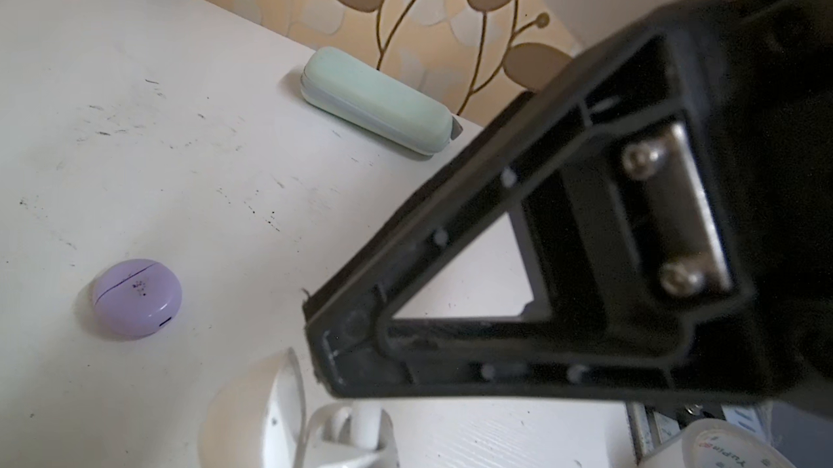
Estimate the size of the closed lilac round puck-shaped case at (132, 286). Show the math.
Real size ≈ 4.8 cm
Endpoints: (127, 260), (144, 336)
Size in the image = √((144 − 127)² + (336 − 260)²) = 78 px
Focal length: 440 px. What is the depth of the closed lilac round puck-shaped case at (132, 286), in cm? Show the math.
Distance from the camera = focal length × real size / size in the image = 440 × 4.8 / 78 = 27.1 cm
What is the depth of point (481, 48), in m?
0.617
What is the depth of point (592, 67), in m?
0.071
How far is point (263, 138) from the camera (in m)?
0.442
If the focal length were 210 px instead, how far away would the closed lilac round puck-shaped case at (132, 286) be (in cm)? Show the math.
Distance from the camera = focal length × real size / size in the image = 210 × 4.8 / 78 = 12.9 cm
